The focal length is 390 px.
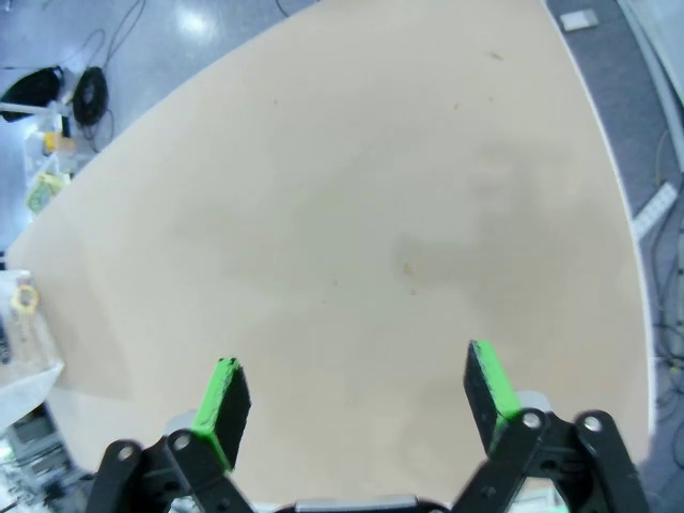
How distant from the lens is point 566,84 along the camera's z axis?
0.291 m

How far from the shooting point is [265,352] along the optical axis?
44.8cm

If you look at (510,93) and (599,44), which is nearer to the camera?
(510,93)

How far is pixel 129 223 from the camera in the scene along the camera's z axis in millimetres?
510

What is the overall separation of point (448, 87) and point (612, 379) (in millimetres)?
329

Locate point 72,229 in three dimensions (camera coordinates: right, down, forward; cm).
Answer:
(-48.5, -6.2, 57.7)

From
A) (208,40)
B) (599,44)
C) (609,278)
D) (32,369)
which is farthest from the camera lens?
(208,40)

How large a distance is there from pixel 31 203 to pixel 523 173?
2341 mm

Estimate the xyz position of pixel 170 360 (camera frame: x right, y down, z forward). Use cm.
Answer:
(-25.0, 14.0, 51.5)

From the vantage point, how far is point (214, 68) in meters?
0.425

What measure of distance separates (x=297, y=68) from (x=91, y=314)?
1.754 feet

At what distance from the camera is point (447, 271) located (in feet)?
1.177

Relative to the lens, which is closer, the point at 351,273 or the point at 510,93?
the point at 510,93

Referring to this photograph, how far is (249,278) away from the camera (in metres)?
0.441

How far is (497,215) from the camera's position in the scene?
0.334 m

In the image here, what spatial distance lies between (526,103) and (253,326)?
1.243 ft

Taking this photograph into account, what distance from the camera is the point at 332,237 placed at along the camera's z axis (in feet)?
1.302

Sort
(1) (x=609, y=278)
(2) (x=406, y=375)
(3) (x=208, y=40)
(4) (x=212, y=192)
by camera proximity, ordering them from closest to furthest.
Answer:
1. (1) (x=609, y=278)
2. (2) (x=406, y=375)
3. (4) (x=212, y=192)
4. (3) (x=208, y=40)

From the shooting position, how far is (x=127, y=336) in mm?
547

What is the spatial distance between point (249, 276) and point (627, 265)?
1.314 feet

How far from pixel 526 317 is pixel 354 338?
176 millimetres

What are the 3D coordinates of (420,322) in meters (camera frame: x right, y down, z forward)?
(0.076, 0.057, 0.375)

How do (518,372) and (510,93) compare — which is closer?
(510,93)
